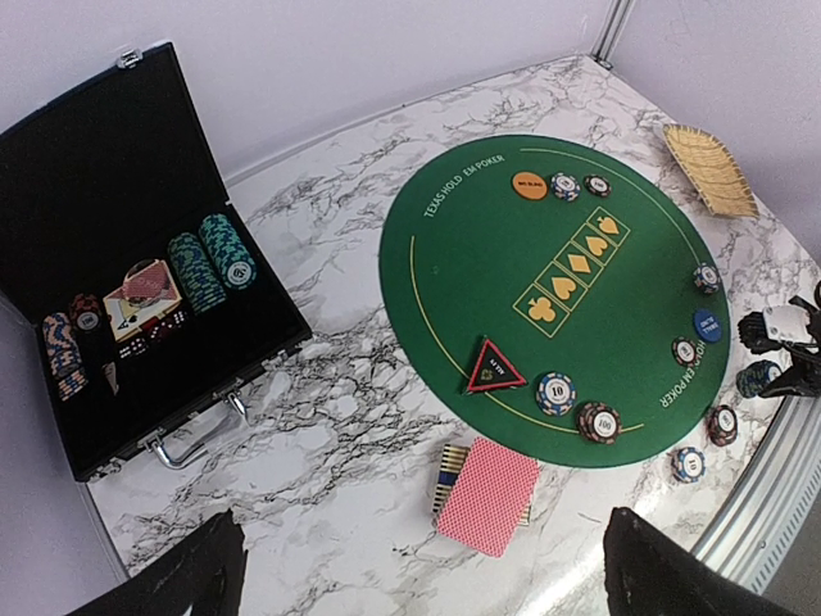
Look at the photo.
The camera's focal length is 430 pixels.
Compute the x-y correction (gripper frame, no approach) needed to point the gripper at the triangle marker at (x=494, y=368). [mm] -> Move the gripper 75 millimetres right and 140 millimetres down.
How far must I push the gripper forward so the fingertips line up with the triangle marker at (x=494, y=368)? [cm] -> Still 30.7 centimetres.
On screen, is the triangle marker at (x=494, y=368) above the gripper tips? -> Yes.
